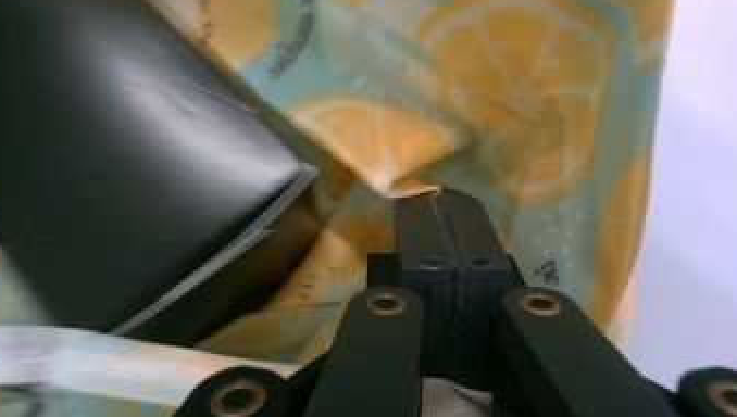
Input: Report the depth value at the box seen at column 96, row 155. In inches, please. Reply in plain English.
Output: The depth of the box seen at column 96, row 155 is 3.4in.
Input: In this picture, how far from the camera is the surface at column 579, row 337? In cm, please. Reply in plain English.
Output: The range from the camera to the surface at column 579, row 337 is 6.1cm.
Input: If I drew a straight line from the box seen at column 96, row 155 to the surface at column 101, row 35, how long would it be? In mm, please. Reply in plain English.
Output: Measured point to point, the box seen at column 96, row 155 and the surface at column 101, row 35 are 27mm apart.
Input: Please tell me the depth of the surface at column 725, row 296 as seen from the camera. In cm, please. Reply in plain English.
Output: The surface at column 725, row 296 lies at roughly 13.6cm from the camera.
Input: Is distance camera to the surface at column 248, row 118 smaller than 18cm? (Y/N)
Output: Y
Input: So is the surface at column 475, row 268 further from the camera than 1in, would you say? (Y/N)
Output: Y
